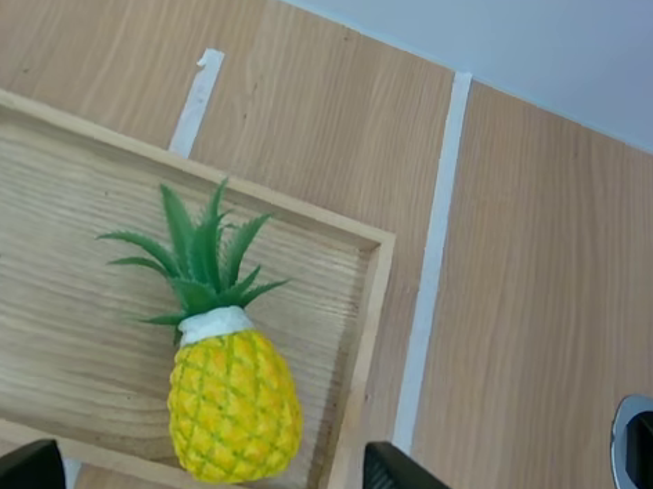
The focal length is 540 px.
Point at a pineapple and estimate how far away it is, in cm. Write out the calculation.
Position in the image: (235, 410)
Edge pixels: (171, 189), (271, 474)
Size in the image = √((271 - 171)² + (474 - 189)²) = 302 px
Physical size ≈ 12.7 cm
Depth = focal length × physical size / size in the image = 540 × 12.7 / 302 = 22.7 cm
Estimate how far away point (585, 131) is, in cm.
38.2
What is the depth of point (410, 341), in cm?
31.0
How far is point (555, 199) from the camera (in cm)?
36.1
